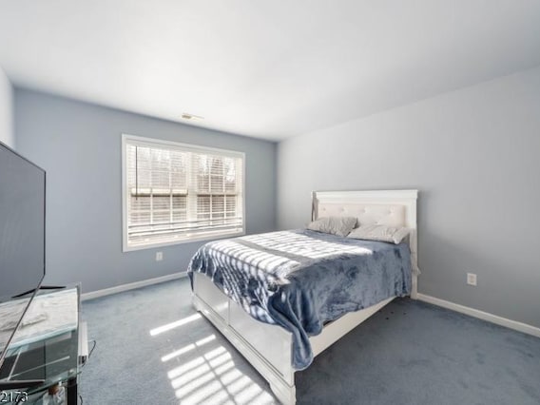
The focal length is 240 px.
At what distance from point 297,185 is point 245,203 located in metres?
0.99

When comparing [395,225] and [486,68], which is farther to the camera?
[395,225]

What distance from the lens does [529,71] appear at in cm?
198

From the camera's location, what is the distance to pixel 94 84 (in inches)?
95.2

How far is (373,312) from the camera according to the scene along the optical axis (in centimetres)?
221

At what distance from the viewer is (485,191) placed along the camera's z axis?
2.22m

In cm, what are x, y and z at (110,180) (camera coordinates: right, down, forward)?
(-199, -28, 306)

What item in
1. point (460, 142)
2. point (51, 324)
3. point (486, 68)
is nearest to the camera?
point (51, 324)

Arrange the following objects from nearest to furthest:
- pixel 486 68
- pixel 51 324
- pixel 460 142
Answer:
1. pixel 51 324
2. pixel 486 68
3. pixel 460 142

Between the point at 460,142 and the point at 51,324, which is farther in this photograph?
the point at 460,142

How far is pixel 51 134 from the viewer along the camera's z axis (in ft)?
8.88

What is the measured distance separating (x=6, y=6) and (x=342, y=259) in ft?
8.94

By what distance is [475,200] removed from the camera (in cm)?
228

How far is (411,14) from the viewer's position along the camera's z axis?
1442mm

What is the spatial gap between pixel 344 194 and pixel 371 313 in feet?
5.51

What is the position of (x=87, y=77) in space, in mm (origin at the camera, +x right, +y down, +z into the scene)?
(-1696, -1171, 2291)

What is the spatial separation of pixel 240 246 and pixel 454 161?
95.0 inches

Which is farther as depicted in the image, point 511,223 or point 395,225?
point 395,225

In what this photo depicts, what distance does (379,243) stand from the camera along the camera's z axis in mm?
2424

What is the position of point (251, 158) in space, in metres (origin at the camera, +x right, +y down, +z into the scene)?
(-0.33, -0.81, 4.36)

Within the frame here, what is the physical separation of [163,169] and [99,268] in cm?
147

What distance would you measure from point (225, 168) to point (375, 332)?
3.19 m

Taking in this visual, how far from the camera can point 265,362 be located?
1.56 meters
